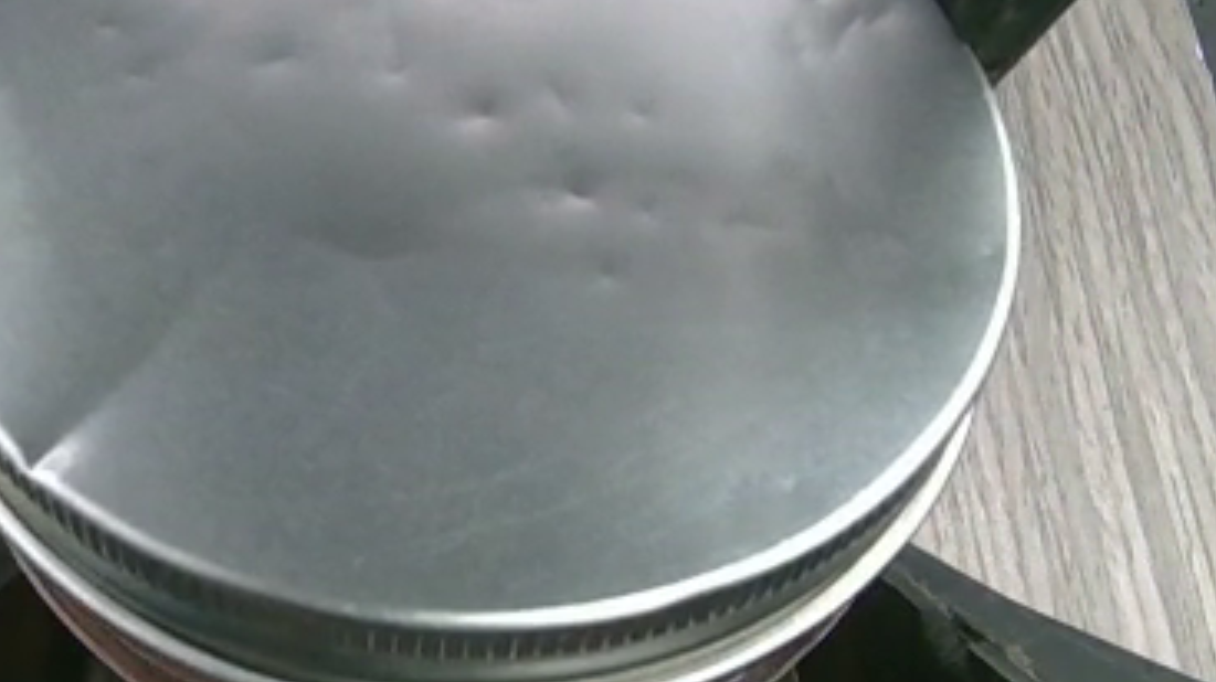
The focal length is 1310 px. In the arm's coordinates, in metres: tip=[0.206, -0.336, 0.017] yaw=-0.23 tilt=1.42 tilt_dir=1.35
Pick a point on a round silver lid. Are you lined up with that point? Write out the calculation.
Round silver lid: at (455, 220)
Where the gripper would land if lowered straight down: (441, 526)
Gap right in the picture ≈ 0.002 m
Gap up in the picture ≈ -0.008 m, ignoring height (the point only appears above the landing spot because of the viewpoint)
Picture right, in the arm's axes = (cos(yaw), sin(yaw)) = (cos(-0.23), sin(-0.23)) = (0.974, -0.228)
Picture up, in the arm's axes = (-sin(yaw), cos(yaw)) = (0.228, 0.974)
Move = gap right × picture right + gap up × picture up = 0.002 × (0.974, -0.228) + (-0.008) × (0.228, 0.974) = (0.000, -0.008) m
Goal = tip + move = (0.206, -0.336) + (0.000, -0.008) = (0.206, -0.344) m
Length of the move = √(0.000² + (-0.008)²) = 0.008 m
Lined up (within 0.02 m)? 0.008 < 0.02, so yes
